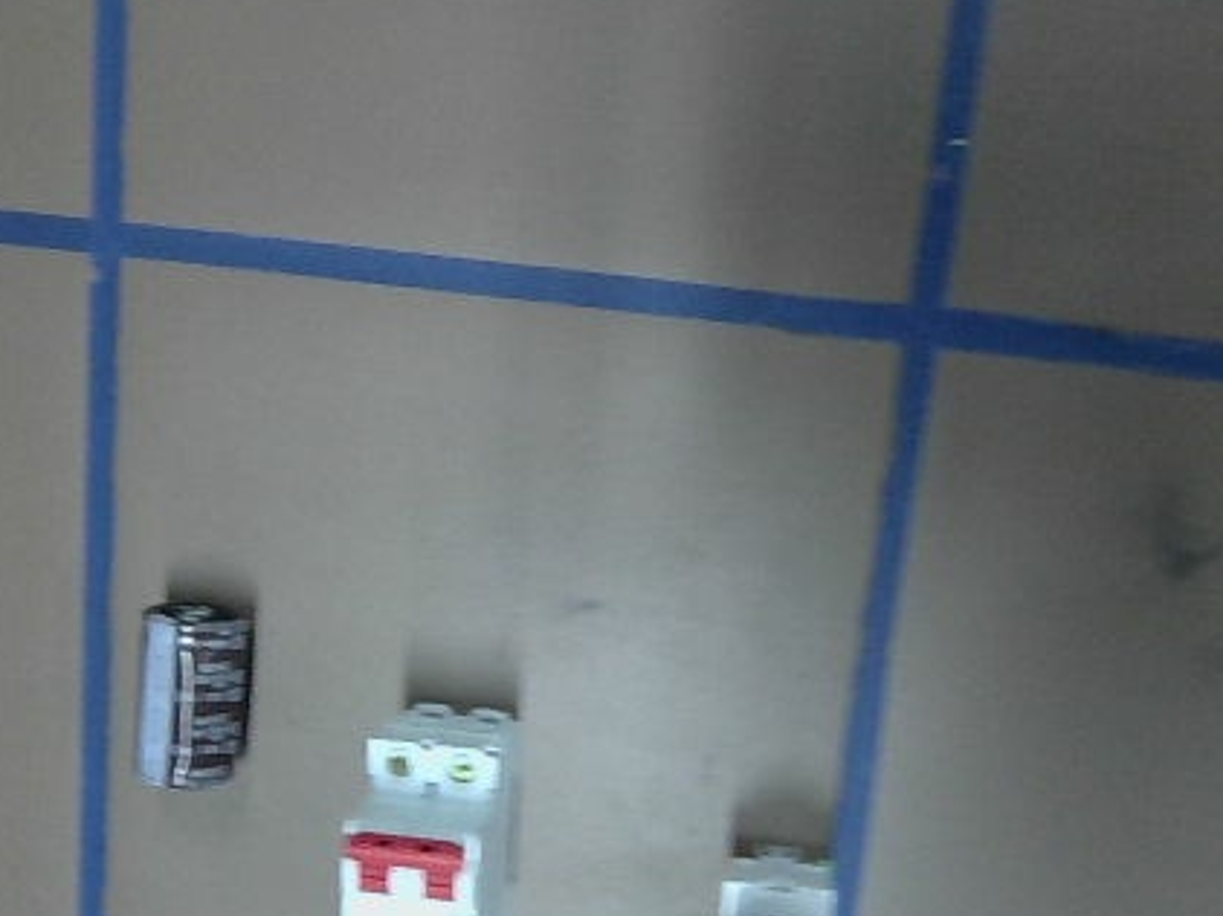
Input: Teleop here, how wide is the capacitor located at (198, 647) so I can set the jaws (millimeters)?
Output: Probably around 33 millimeters.
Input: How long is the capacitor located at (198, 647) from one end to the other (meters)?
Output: I'd put the capacitor located at (198, 647) at 0.059 meters.
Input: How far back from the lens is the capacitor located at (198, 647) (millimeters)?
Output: It's 415 millimeters away.
